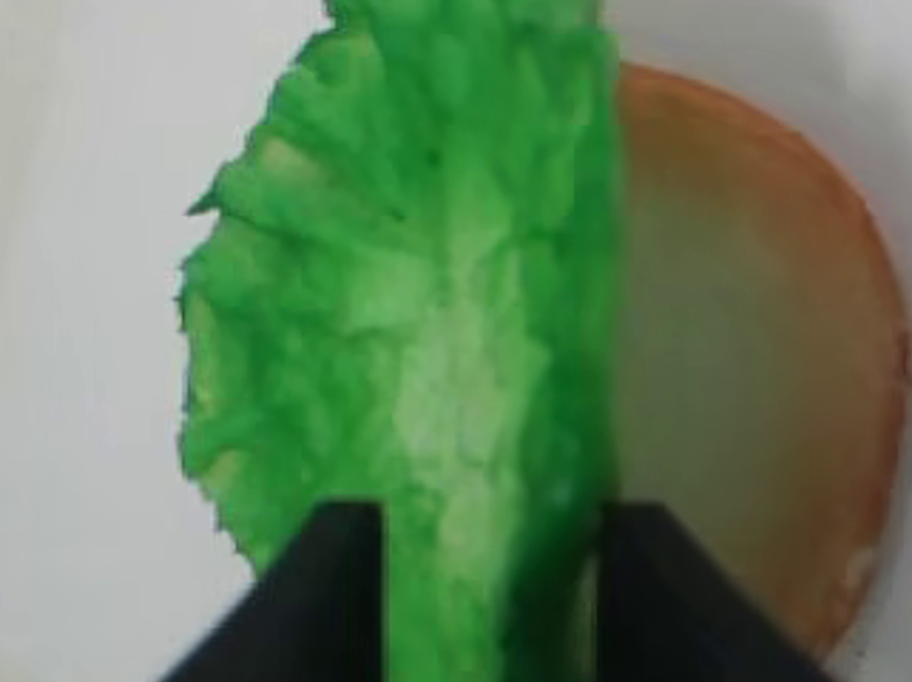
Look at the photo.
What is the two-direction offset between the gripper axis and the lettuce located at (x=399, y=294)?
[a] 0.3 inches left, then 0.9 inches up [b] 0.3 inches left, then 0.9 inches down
a
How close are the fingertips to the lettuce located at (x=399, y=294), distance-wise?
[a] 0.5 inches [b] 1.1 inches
b
